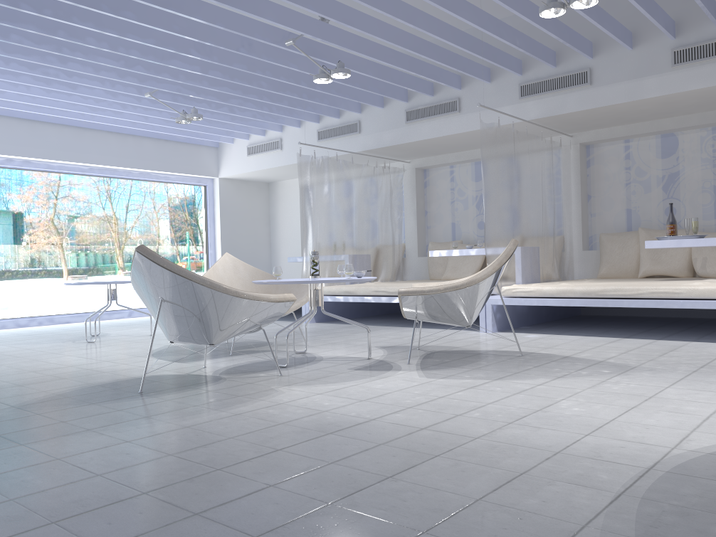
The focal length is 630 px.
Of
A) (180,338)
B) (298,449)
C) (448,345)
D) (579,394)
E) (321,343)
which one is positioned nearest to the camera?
(298,449)

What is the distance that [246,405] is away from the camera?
285 cm

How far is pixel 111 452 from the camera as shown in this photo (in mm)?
2160

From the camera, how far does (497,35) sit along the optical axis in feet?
16.9

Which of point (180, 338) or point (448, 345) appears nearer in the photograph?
point (180, 338)

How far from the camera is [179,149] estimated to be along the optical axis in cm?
897

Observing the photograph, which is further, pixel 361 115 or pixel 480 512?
pixel 361 115

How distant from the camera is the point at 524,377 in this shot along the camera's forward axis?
3328 millimetres

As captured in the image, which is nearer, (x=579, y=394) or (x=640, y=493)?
(x=640, y=493)

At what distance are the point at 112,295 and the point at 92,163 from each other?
2798 millimetres

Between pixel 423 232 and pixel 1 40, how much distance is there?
527cm

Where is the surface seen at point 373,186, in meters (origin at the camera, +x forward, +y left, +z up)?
(7.82, -0.19, 1.01)

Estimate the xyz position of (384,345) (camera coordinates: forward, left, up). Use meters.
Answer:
(4.82, -0.20, -0.59)

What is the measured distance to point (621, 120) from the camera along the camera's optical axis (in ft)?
21.0

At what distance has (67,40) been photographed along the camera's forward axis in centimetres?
495

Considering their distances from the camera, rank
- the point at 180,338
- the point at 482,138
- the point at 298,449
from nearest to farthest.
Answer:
the point at 298,449 < the point at 180,338 < the point at 482,138

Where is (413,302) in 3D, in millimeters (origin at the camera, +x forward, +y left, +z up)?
(3816, -338, -206)

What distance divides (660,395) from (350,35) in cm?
388

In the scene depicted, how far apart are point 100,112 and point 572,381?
6.29m

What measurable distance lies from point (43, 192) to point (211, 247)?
101 inches

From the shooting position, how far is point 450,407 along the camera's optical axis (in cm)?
268

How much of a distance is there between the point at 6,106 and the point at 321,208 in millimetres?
3602

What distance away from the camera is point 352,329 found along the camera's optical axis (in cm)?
607
